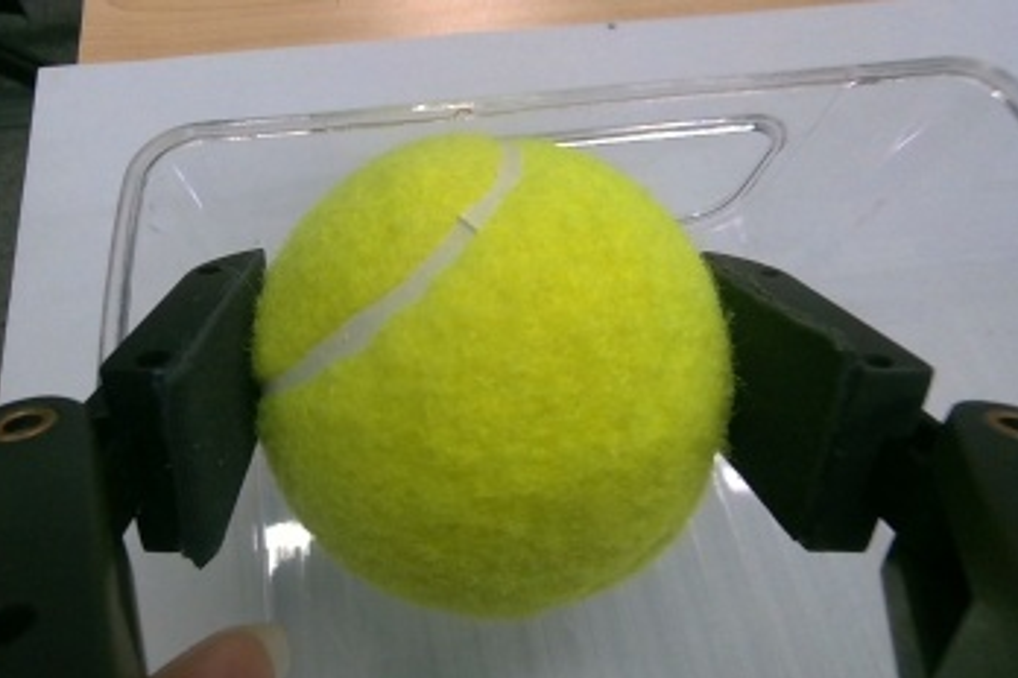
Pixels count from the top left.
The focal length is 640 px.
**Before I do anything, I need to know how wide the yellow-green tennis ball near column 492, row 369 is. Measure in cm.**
7 cm

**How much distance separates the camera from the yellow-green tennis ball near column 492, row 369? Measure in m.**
0.07 m

